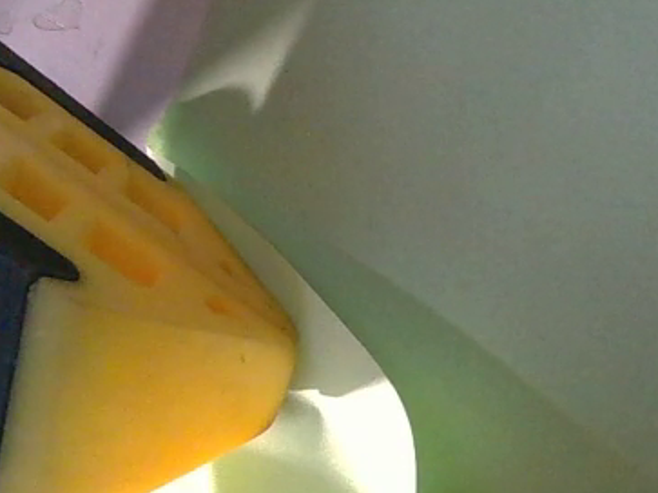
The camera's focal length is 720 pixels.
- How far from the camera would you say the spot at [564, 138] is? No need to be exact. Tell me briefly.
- Approximately 86 millimeters.
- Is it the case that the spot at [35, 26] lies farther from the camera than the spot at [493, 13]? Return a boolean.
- true
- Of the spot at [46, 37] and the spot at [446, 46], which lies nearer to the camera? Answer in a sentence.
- It looks like the spot at [446, 46] is nearer.
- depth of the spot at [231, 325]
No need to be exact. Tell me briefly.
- Looks like 91 millimeters.
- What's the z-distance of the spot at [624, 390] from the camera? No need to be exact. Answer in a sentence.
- It's about 79 millimeters away.
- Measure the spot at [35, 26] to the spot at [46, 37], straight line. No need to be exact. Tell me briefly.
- About 5 millimeters apart.
